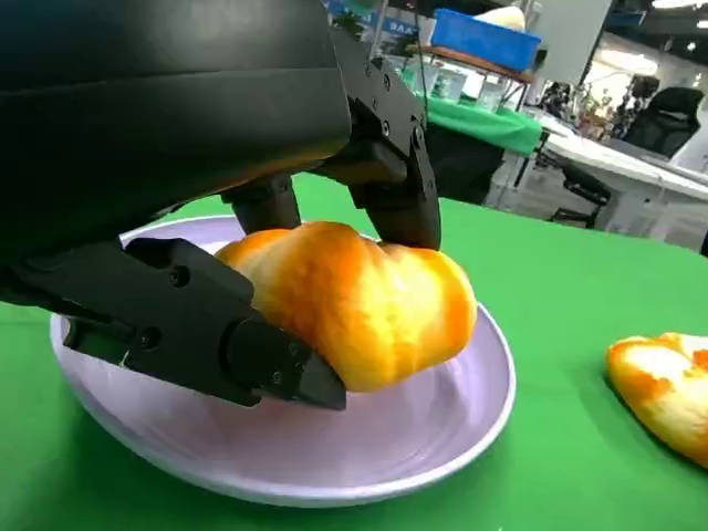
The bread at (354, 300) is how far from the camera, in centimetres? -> Approx. 12.3cm
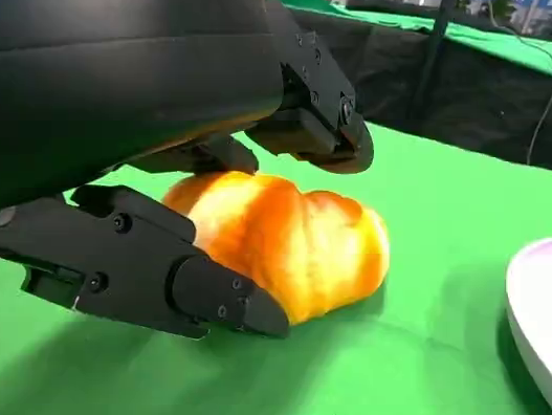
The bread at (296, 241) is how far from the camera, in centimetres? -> Approx. 14.7cm
